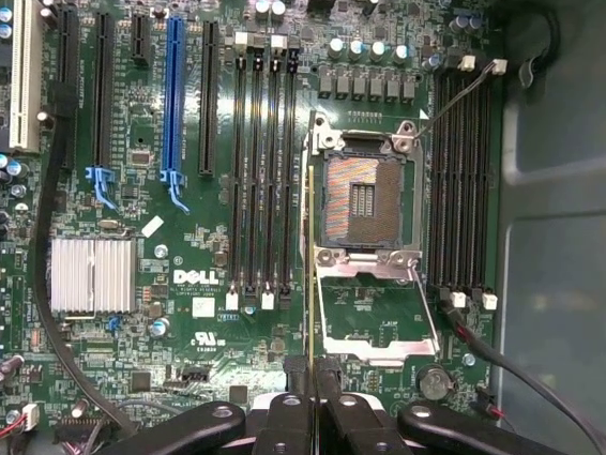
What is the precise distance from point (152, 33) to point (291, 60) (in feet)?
0.279

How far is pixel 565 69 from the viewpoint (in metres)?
0.231

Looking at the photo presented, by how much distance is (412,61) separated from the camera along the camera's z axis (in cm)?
27.1

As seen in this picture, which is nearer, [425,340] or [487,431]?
[487,431]

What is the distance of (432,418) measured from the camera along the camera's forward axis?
3.87 inches

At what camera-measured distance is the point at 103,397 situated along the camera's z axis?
234mm

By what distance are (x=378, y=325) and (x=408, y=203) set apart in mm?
79

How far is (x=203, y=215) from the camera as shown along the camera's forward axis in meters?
0.253

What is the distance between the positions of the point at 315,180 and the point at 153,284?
11.6 cm

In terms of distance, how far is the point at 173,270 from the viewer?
25.0 centimetres

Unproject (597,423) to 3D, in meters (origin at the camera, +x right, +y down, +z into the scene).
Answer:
(0.137, 0.091, 0.195)

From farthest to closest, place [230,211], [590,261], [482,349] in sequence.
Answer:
[230,211]
[482,349]
[590,261]

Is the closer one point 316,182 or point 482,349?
point 482,349

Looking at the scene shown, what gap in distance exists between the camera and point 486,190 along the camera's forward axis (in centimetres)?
27.1

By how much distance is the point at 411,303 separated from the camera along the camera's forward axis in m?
0.268

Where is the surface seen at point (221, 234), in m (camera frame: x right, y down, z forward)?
(-0.049, 0.005, 0.254)

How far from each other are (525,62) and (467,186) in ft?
0.265

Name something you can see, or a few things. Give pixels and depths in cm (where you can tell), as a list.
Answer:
- case wall (570, 247): 21.8 cm
- ram (311, 284)
- open processor socket (367, 200): 26.4 cm
- motherboard (206, 300): 25.2 cm
